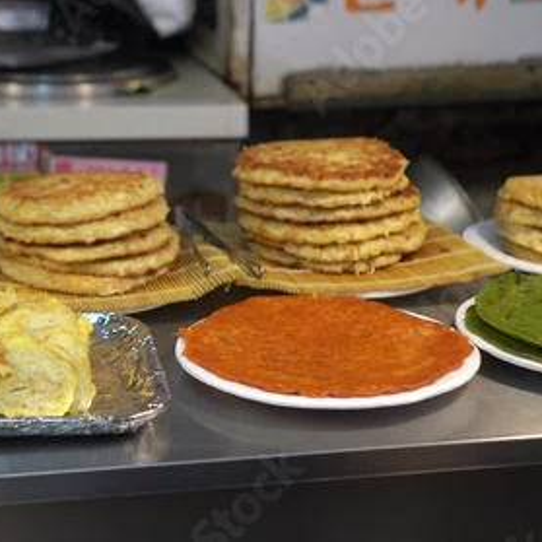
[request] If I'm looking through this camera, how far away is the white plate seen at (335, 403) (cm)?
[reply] ~137.1 centimetres.
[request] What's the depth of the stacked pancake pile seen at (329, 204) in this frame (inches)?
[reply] ~65.3 inches.
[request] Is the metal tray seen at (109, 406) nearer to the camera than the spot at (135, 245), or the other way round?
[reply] The metal tray seen at (109, 406).
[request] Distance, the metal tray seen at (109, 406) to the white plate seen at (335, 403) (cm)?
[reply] ~17.3 centimetres.
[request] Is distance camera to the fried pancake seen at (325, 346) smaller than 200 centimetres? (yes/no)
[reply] Yes.
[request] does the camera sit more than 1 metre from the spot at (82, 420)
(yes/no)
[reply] Yes.
